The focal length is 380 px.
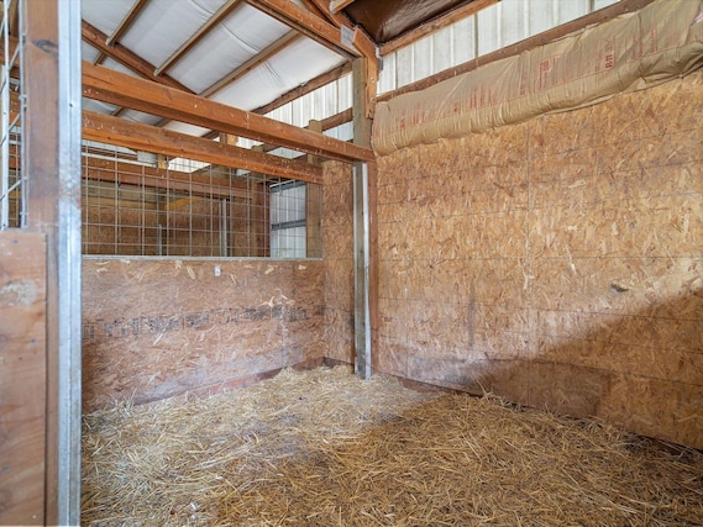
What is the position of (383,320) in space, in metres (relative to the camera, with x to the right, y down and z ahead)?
(0.29, 0.51, 3.41)

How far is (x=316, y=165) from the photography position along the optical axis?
4.01m

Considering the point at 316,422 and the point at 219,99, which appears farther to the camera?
the point at 219,99

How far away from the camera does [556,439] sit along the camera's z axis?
2.15m

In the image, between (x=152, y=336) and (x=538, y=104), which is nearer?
(x=538, y=104)

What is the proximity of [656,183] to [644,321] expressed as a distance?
0.76 meters

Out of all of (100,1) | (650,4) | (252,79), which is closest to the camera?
(650,4)

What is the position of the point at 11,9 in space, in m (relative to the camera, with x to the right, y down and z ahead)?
(-1.27, -0.96, 1.50)

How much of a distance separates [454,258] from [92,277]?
2548 millimetres

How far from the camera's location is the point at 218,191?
446 centimetres

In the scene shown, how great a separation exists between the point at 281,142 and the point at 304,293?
5.31 ft

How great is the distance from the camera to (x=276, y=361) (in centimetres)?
361

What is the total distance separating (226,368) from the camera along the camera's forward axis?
329 centimetres

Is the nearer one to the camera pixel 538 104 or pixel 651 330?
pixel 651 330

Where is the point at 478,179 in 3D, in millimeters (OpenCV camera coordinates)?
(931, -613, 2756)

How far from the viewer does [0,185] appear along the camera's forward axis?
1120 millimetres

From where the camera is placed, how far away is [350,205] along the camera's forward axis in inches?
148

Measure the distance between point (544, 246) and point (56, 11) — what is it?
2.50 m

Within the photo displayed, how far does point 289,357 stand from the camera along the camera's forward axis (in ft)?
12.2

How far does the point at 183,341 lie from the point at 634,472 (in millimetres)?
3007

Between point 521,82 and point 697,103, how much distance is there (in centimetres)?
95

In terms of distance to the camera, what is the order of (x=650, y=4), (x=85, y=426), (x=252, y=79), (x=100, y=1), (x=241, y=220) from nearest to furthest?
(x=650, y=4)
(x=85, y=426)
(x=100, y=1)
(x=252, y=79)
(x=241, y=220)

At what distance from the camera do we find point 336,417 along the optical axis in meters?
2.66
